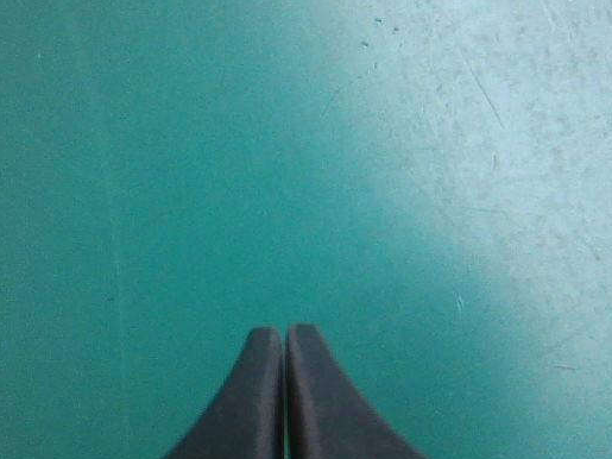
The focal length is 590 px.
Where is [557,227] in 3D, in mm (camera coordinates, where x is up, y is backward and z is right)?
(1, -279, 116)

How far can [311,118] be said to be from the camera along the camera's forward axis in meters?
0.313

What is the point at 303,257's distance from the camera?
310 millimetres

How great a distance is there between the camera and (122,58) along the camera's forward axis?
0.345 m

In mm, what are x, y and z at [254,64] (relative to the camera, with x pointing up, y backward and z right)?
(91, -323, -28)

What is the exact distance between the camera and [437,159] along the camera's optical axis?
0.295 meters

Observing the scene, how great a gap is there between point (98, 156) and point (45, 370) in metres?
0.132

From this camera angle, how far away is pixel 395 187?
299 mm

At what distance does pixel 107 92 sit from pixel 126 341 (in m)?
0.148

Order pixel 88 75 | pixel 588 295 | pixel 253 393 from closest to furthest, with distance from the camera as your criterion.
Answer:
pixel 253 393 < pixel 588 295 < pixel 88 75

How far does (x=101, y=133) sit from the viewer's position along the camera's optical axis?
0.346 meters

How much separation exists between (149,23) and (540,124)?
0.729 feet

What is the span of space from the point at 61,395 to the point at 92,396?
2.1cm

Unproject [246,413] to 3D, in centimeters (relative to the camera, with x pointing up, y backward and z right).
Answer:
(-2.6, -8.4, -0.8)

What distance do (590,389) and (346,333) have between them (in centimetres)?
11.1

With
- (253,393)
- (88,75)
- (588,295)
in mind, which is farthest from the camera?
(88,75)

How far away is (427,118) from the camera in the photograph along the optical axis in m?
0.297

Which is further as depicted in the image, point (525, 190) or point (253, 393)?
point (525, 190)

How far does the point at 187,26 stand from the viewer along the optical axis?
334 millimetres

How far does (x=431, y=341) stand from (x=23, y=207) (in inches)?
10.06

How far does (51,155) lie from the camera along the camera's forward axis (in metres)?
0.355

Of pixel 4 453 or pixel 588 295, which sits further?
pixel 4 453
